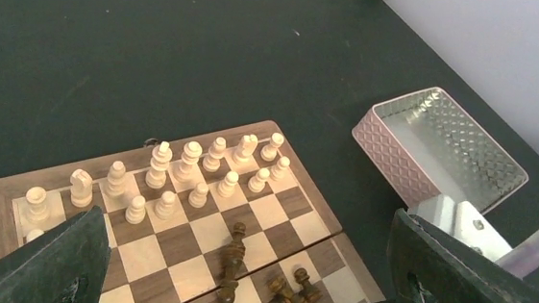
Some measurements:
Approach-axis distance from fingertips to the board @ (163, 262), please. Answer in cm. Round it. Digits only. 14
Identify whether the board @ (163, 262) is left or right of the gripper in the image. left
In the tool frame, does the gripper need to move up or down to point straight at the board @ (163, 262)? down
